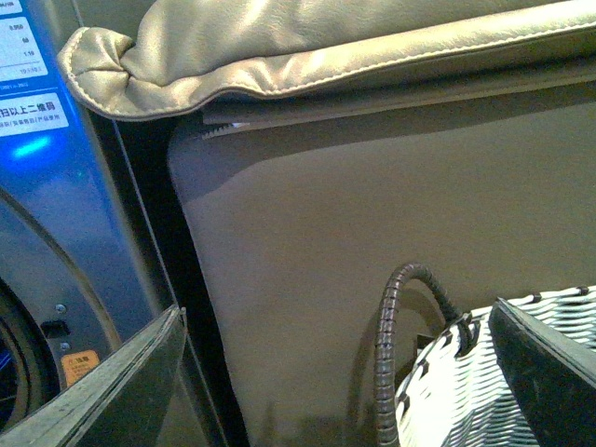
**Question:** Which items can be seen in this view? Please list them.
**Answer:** The view contains a brown-grey panel, a puffy beige item, a white-and-black patterned item with a dark curved handle, a shiny blue-tinted surface with labels, and gripper fingers.

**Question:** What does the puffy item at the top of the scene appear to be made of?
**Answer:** Leather or a leather-like fabric

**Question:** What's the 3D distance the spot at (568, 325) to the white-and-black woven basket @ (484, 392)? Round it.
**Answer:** 9 centimeters

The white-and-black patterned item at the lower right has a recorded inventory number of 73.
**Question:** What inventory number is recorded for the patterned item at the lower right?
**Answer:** The recorded inventory number is 73.

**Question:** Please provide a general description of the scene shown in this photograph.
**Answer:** A large, plain brown-grey panel fills the middle of the view, with a puffy beige item lying along its top. A white-and-black patterned item with a dark curved handle stands at the lower right, and a shiny blue-tinted surface bearing labels is on the left. Gripper fingers are visible at the lower left and right edges.

